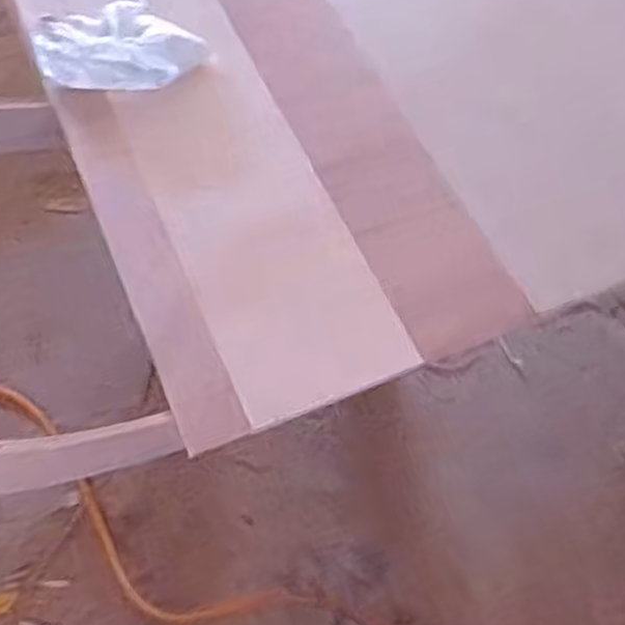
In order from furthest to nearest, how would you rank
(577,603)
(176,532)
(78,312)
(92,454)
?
(78,312), (176,532), (577,603), (92,454)

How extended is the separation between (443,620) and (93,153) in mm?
1025

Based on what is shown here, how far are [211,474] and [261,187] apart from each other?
92.1cm

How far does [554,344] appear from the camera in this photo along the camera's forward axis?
1632mm

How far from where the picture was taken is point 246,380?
69.8cm

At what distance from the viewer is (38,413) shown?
5.395 ft

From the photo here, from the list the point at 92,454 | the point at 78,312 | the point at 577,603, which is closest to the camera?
the point at 92,454

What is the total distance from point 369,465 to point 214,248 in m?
0.871

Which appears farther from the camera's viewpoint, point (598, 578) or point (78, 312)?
point (78, 312)

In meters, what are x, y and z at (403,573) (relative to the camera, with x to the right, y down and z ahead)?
(0.165, 0.472, 1.474)

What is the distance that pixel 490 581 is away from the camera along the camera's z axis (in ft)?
4.725

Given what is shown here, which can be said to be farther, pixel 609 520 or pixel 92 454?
pixel 609 520

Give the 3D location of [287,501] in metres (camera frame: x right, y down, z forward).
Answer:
(-0.047, 0.358, 1.551)

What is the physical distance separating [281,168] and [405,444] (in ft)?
2.748

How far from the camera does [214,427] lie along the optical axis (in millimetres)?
683

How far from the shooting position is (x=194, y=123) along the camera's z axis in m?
0.849

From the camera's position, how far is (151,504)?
1.576 metres

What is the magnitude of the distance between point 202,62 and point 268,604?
946 mm

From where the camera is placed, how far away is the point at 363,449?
152.6cm

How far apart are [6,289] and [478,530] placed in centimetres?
107.6

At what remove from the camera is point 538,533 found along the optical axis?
1.485 metres

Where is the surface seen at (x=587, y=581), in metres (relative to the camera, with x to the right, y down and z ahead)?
(0.490, 0.481, 1.450)
